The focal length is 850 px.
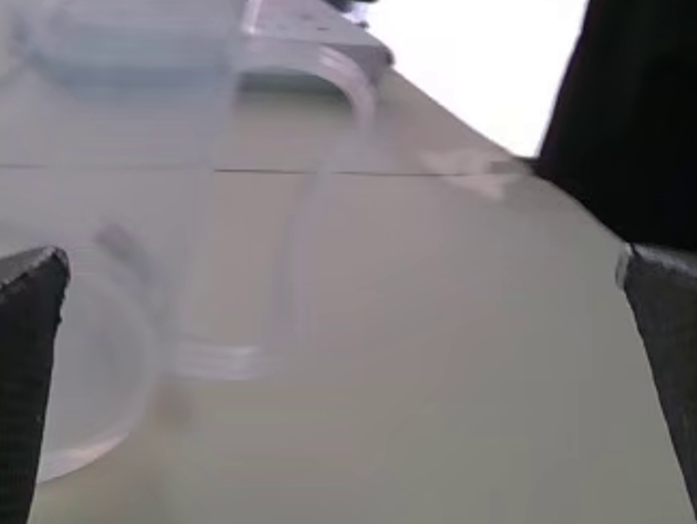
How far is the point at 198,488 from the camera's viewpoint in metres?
0.176

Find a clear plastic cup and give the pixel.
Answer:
[22,102]

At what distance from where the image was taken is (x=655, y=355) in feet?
0.324

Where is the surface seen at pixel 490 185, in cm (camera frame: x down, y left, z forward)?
(-3.5, -6.3, 39.9)

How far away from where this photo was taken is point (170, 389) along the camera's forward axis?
0.195 m

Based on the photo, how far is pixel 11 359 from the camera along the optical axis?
7.6 cm

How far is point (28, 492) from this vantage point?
3.22 inches

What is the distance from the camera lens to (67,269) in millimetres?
95

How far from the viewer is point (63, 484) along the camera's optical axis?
0.163 metres

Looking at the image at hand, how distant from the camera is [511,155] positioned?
18.67 inches

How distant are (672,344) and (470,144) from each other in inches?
14.54

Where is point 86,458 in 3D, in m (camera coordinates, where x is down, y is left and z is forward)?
(0.041, 0.054, 0.172)
